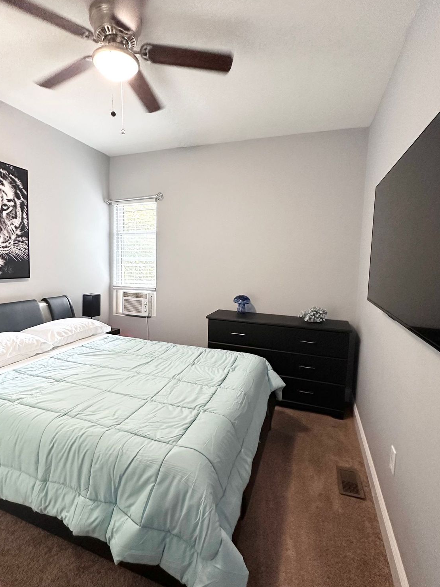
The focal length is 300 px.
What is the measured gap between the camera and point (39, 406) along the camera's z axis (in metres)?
1.54

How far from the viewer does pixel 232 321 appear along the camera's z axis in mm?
3197

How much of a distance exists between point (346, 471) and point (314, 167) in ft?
9.27

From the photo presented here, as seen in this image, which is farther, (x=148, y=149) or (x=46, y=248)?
(x=148, y=149)

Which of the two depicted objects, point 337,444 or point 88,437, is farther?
point 337,444

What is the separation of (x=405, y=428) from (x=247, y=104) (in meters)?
2.67

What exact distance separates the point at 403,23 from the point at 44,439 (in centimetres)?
292

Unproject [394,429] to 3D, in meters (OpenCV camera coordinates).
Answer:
(0.92, 0.73, 1.69)

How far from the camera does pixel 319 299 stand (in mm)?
3404

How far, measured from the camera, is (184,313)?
12.8 feet

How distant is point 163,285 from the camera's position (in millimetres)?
3957

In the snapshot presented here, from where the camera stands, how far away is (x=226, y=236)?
3.63 m

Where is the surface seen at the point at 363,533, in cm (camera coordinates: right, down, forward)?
(77, 131, 173)

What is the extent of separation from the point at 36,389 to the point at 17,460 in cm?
45

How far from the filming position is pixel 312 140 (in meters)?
3.25

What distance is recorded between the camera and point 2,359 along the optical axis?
206 centimetres

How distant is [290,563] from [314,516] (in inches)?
13.9

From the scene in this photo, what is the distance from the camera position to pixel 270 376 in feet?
8.09

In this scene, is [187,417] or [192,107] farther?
[192,107]

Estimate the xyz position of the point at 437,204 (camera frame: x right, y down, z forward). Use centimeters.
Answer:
(73, -30, 106)

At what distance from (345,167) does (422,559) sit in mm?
3085

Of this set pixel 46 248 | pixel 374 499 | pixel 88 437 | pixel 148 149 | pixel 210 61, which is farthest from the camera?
pixel 148 149

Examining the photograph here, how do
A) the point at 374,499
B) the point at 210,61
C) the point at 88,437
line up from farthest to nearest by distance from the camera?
the point at 374,499
the point at 210,61
the point at 88,437
